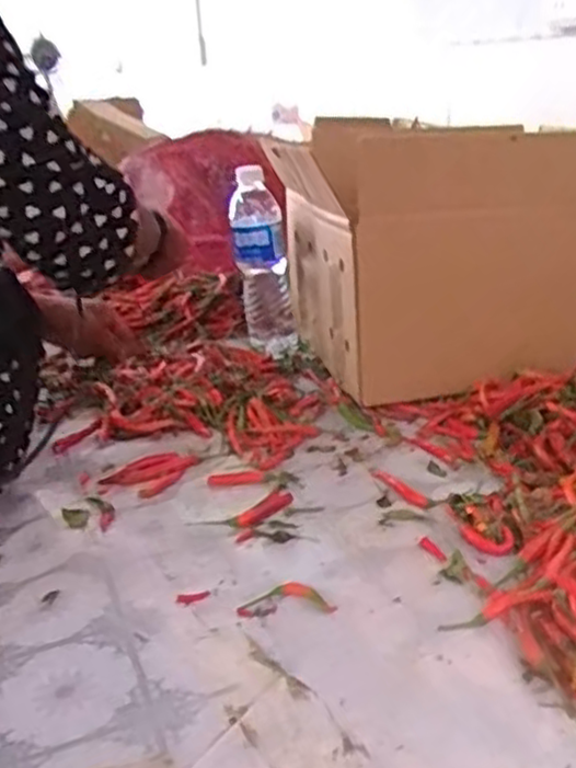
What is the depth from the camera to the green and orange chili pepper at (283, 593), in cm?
53.0
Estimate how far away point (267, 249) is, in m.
0.922
